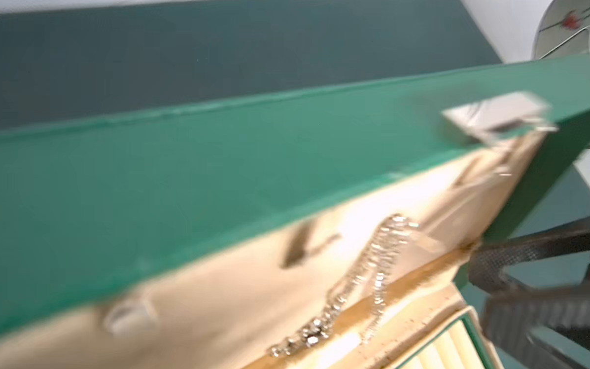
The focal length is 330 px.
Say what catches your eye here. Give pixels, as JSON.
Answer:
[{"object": "silvery jewelry chain", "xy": [383, 245]}]

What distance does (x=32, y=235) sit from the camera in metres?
0.050

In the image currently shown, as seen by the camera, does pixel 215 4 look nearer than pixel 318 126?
No

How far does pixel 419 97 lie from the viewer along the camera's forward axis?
8.4cm

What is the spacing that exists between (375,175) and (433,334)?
0.194 m

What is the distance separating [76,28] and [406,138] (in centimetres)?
29.9

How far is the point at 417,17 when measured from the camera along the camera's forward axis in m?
0.463

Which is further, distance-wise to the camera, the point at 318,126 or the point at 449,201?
the point at 449,201

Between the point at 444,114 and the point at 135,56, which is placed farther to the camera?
the point at 135,56

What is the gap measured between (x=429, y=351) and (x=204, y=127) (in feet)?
0.694

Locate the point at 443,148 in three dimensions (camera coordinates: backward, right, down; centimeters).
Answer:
(-7.0, 3.4, -0.8)

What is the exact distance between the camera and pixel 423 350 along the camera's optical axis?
0.206m

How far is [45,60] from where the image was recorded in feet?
0.895

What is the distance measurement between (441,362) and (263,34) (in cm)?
31.6

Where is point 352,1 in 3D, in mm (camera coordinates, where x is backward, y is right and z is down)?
(-421, 75, -212)

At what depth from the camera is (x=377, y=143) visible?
0.229ft

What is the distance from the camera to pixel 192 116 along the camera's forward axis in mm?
69

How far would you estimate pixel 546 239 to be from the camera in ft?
0.376
